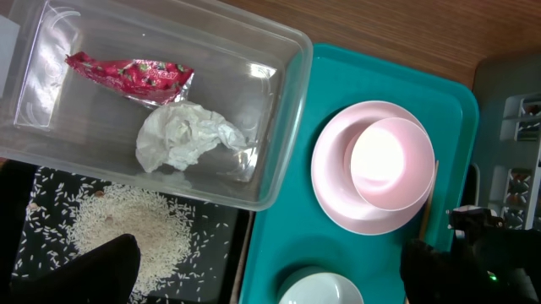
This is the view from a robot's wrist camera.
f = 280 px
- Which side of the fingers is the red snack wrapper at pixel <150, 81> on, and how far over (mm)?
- The left-right offset of the red snack wrapper at pixel <150, 81> with respect to the end effector is 144 millimeters to the left.
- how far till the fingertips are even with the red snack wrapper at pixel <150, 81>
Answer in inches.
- The along-axis distance from the fingertips to the red snack wrapper at pixel <150, 81> works out to 10.1 inches.
